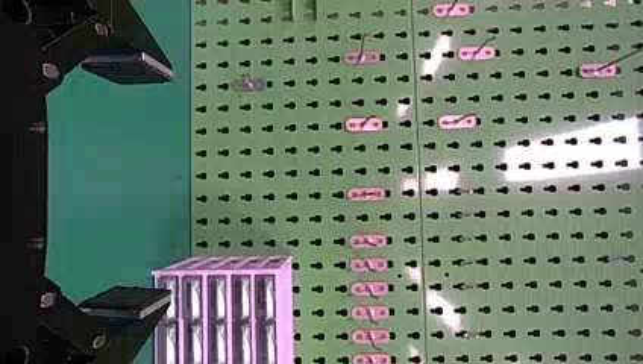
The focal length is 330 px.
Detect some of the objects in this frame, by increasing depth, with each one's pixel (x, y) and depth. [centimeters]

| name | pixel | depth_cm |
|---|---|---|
| pink drawer cabinet | [222, 310] | 53.9 |
| pink pegboard hook | [372, 337] | 68.1 |
| pink pegboard hook | [379, 313] | 68.3 |
| pink pegboard hook | [372, 290] | 68.4 |
| pink pegboard hook | [587, 70] | 69.0 |
| pink pegboard hook | [360, 264] | 69.0 |
| green pegboard | [439, 190] | 69.1 |
| pink pegboard hook | [357, 241] | 69.5 |
| pink pegboard hook | [463, 120] | 69.7 |
| pink pegboard hook | [357, 194] | 70.1 |
| pink pegboard hook | [364, 125] | 70.2 |
| pink pegboard hook | [466, 53] | 70.6 |
| pink pegboard hook | [352, 58] | 71.8 |

